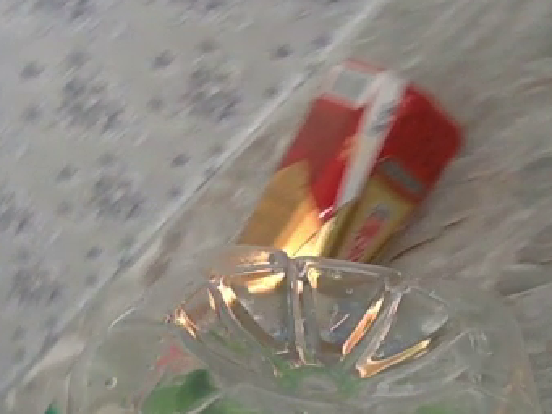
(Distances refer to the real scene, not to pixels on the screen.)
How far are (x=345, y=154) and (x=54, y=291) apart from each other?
1.158ft

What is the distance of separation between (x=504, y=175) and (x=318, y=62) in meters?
0.197

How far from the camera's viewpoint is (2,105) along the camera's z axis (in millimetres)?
431

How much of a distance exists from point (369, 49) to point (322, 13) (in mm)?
56

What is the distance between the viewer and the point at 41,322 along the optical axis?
56.9cm

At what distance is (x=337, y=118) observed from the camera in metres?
0.310

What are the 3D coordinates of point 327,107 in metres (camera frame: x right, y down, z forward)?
(0.026, -0.049, 0.319)

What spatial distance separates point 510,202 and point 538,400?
95mm

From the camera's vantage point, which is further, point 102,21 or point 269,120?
point 269,120

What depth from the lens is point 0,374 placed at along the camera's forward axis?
1.959 ft

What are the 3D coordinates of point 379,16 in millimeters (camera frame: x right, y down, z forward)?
(69, -127, 429)

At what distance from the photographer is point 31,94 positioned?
432mm

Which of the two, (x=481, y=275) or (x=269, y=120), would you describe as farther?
(x=269, y=120)

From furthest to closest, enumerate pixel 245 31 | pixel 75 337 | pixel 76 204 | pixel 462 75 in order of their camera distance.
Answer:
pixel 75 337, pixel 76 204, pixel 245 31, pixel 462 75

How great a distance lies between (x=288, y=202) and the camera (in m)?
0.309

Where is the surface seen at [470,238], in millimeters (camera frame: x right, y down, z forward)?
(95, 16, 308)

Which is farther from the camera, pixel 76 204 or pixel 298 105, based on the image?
pixel 76 204

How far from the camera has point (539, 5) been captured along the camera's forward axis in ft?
1.115

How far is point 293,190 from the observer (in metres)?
0.311

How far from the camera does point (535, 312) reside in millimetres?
270

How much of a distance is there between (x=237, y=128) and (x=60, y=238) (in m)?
0.171

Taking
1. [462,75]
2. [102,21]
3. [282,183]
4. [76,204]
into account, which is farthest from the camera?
[76,204]

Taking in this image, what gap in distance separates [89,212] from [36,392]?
0.548 ft
